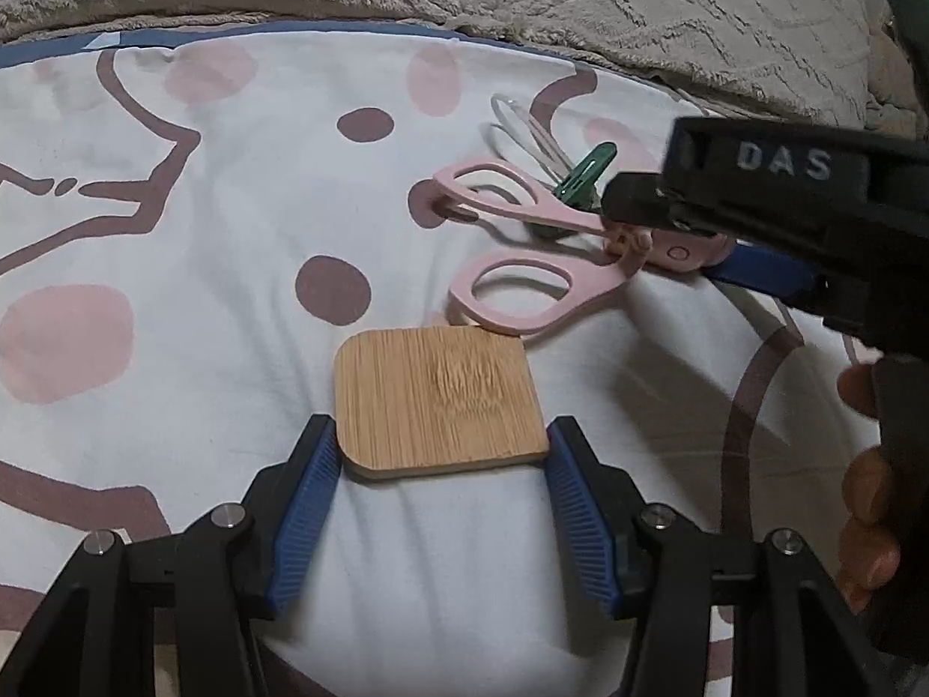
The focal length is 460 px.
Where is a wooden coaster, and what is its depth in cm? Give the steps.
Position in the image: (425, 399)
Endpoints: (336, 409), (534, 387)
Size in the image = √((534 - 336)² + (409 - 387)²) = 199 px
Physical size ≈ 5.2 cm
Depth = focal length · physical size / size in the image = 460 · 5.2 / 199 = 12.0 cm
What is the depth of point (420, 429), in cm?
10.9
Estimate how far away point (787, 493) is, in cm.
11.3
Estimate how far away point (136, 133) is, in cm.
17.6
